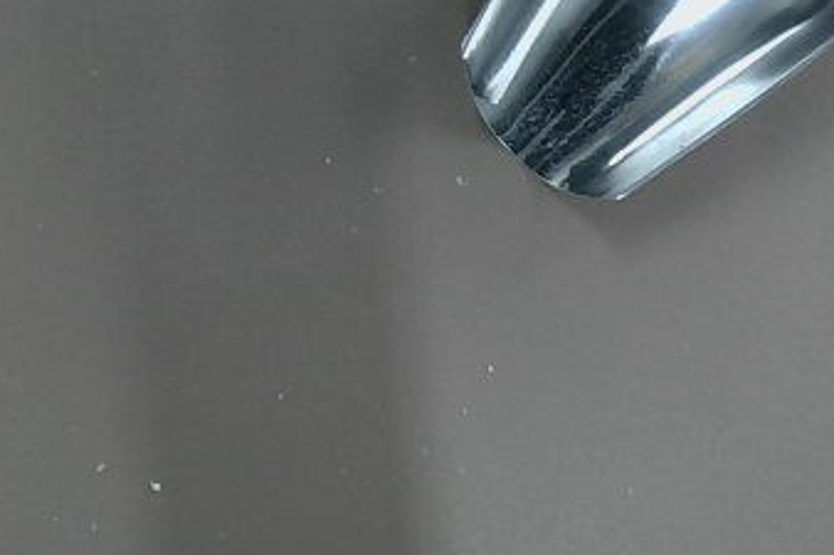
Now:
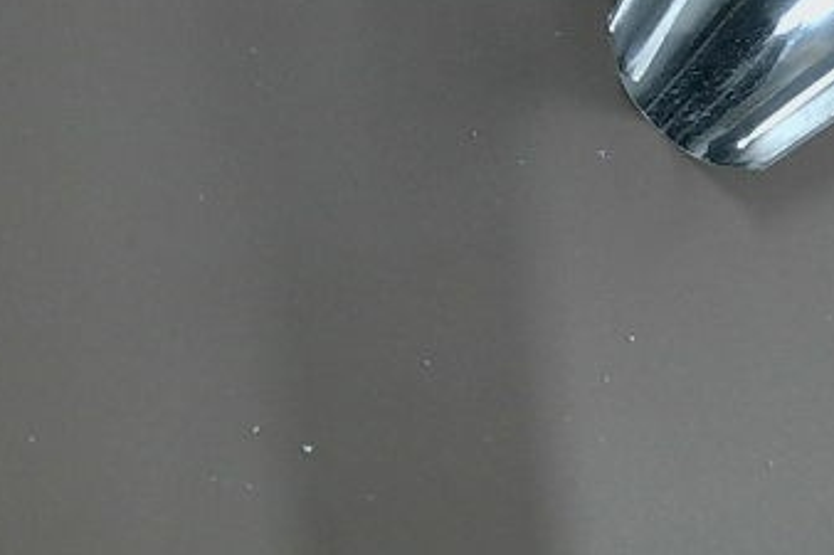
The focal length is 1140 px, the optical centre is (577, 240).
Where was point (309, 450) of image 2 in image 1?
[158, 488]
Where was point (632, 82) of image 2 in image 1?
[490, 106]
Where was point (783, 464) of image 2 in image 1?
[642, 492]
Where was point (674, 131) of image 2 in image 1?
[532, 159]
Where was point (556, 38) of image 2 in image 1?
[411, 62]
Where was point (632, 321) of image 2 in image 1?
[491, 351]
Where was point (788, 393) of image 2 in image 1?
[647, 421]
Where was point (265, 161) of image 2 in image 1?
[107, 188]
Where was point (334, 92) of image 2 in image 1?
[180, 116]
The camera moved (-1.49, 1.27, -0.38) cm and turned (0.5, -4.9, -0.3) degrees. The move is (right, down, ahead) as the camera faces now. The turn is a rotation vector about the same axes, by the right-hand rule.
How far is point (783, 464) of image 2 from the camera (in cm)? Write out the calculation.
In image 1: (642, 492)
Lens distortion: small
Without the rotation = (642, 492) rotated by (-0.5, 4.9, 0.3) degrees = (739, 505)
Parallax in x = 739 - 783 = -44 px
Pixels from centre = 739 - 577 = 162 px
Depth = (focal length * move right - pixels from centre * move ahead) / parallax = (1140 * (-1.49) - 162 * (-0.38)) / (-44) = (-1698.6 - (-61.56)) / (-44) = -1637.04 / (-44) = 37.2 cm
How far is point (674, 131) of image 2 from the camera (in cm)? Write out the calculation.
In image 1: (532, 159)
Lens distortion: small
Without the rotation = (532, 159) rotated by (-0.5, 4.9, 0.3) degrees = (630, 169)
Parallax in x = 630 - 674 = -44 px
Pixels from centre = 630 - 577 = 53 px
Depth = (focal length * move right - pixels from centre * move ahead) / parallax = (1140 * (-1.49) - 53 * (-0.38)) / (-44) = (-1698.6 - (-20.14)) / (-44) = -1678.46 / (-44) = 38.1 cm
